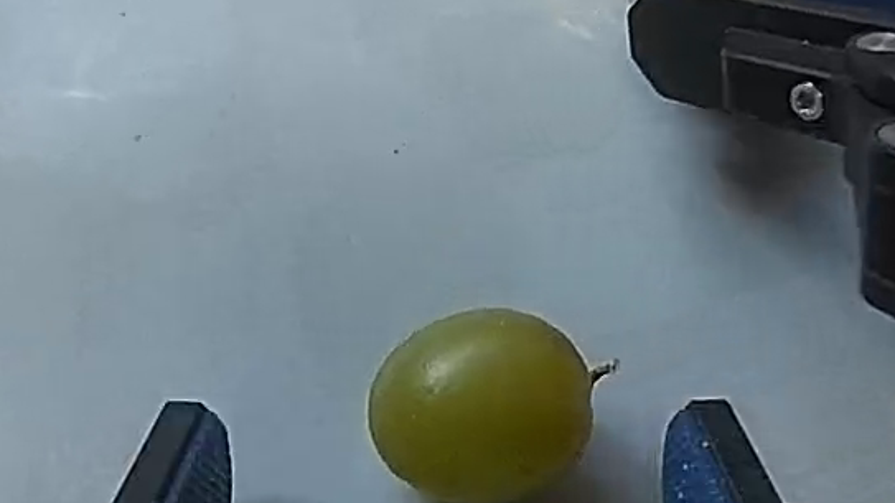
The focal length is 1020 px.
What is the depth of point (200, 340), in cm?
13.8
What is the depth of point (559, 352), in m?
0.123
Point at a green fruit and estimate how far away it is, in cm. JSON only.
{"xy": [480, 408], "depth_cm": 11.9}
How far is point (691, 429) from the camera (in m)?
0.111
